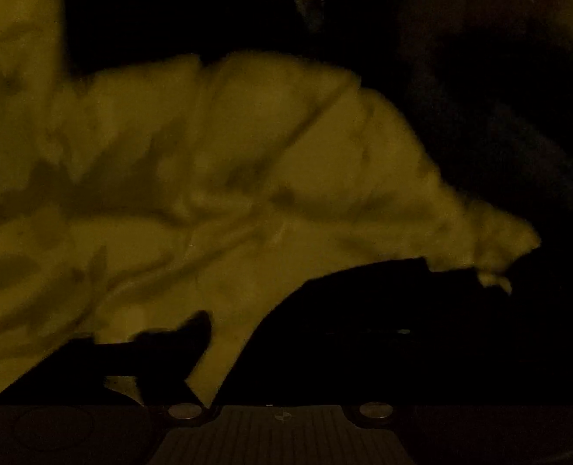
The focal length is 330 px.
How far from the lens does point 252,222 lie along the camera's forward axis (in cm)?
26.5

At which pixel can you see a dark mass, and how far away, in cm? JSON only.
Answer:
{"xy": [310, 8], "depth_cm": 25.8}

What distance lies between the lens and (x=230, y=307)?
0.774 feet

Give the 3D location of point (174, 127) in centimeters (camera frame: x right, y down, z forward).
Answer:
(-8.9, -8.4, 24.2)

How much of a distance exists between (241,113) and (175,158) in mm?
69

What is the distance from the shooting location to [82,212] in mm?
225

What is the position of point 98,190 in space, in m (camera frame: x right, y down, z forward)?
(-0.146, -0.033, 0.225)

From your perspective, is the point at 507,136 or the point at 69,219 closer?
the point at 69,219

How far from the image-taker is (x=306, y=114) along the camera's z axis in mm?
287

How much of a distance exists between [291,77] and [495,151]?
228 mm

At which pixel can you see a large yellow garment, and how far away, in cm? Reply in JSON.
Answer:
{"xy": [180, 168], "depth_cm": 25.0}

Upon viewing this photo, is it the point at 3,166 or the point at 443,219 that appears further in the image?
the point at 443,219

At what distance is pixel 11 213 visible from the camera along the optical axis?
0.20 meters

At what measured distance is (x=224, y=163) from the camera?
0.862 feet

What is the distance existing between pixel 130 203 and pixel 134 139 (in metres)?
0.05

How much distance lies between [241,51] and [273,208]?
14.7 centimetres

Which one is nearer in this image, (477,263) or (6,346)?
(6,346)

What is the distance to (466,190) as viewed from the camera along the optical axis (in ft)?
1.10

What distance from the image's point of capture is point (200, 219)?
0.25 meters
